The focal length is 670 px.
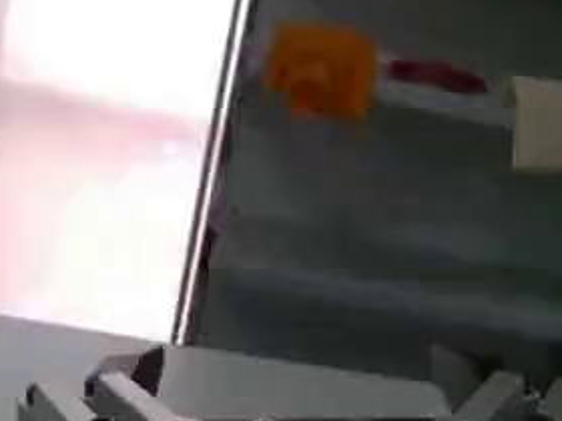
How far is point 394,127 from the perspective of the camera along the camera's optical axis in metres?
1.52

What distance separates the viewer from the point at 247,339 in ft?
5.12

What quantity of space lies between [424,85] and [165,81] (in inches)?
26.98

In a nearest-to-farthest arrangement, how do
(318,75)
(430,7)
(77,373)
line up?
(77,373), (318,75), (430,7)

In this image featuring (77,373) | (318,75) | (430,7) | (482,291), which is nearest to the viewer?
(77,373)

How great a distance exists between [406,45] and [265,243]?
586 millimetres

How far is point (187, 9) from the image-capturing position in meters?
1.62

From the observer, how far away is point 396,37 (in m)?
1.52

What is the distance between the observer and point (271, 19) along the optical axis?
1.47m

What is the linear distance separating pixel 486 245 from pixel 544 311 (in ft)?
1.07

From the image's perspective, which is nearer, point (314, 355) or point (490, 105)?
point (490, 105)

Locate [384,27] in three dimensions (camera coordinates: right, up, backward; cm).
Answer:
(23.5, 42.0, -151.1)

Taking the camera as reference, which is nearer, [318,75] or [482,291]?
[318,75]

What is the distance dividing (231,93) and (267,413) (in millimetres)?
608

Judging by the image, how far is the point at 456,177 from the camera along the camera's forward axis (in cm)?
156.1

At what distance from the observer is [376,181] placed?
154.2cm

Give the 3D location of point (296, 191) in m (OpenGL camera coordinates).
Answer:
(0.034, 0.045, -1.526)

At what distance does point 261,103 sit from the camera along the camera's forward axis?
1479mm

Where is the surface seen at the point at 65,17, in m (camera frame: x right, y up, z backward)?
(-0.537, 0.482, -1.619)

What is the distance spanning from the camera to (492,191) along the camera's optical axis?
1.58 meters

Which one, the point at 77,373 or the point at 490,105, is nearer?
the point at 77,373

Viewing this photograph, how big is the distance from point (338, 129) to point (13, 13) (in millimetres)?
858

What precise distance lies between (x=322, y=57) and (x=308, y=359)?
2.568 ft
